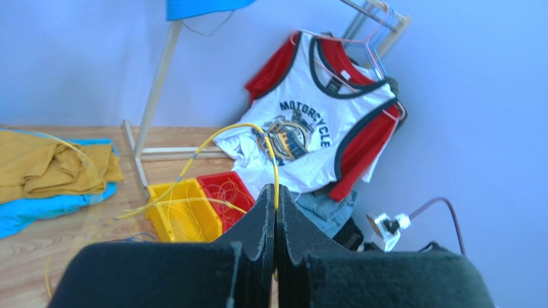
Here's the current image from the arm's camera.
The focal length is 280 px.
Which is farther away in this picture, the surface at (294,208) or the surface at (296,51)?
surface at (296,51)

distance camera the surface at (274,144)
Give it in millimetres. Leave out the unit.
867

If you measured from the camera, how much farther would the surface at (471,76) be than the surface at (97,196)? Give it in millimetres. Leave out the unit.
108

